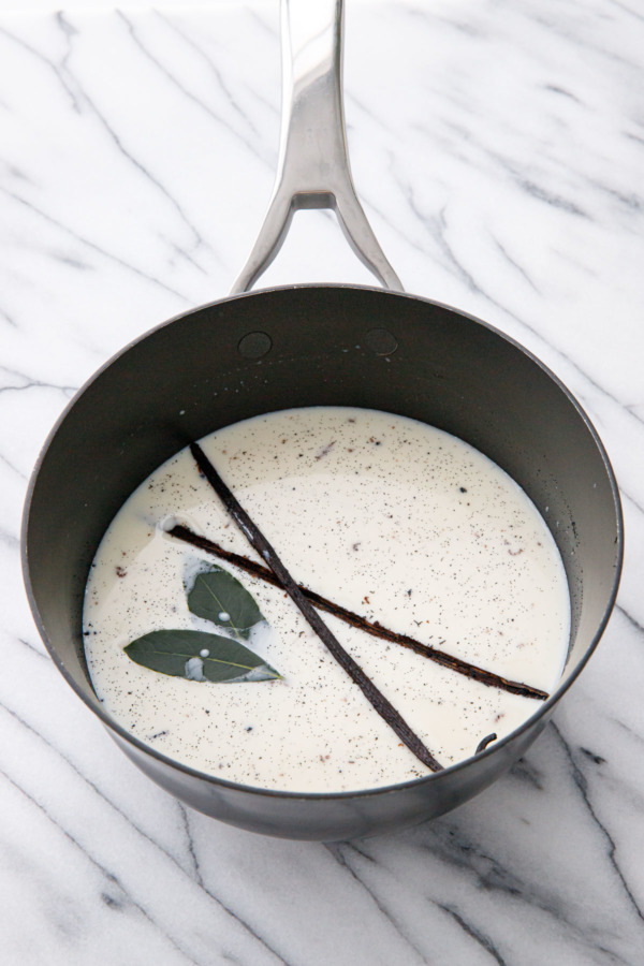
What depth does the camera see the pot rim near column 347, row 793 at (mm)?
515 millimeters
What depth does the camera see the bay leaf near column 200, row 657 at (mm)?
629 millimeters
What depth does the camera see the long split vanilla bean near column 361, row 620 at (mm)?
639 millimeters
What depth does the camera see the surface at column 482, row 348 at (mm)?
638 millimeters
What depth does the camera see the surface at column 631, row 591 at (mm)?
663 millimeters
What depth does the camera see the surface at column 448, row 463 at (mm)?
686 millimeters
